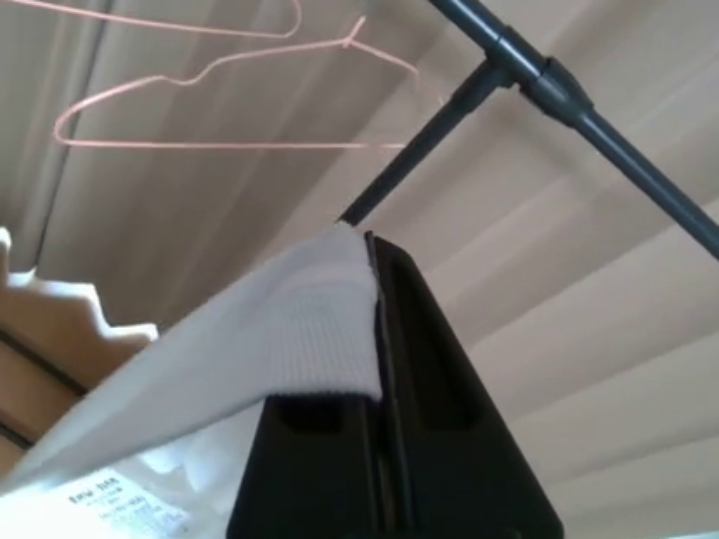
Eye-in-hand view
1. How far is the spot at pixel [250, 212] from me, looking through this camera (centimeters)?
~102.8 cm.
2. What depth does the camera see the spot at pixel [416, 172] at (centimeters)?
~87.7 cm.
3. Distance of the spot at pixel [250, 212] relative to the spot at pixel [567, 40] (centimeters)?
~59.0 cm.
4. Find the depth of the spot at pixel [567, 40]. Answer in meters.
~0.672 m.
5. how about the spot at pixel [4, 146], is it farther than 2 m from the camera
No.
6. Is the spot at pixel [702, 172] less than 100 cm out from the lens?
Yes.
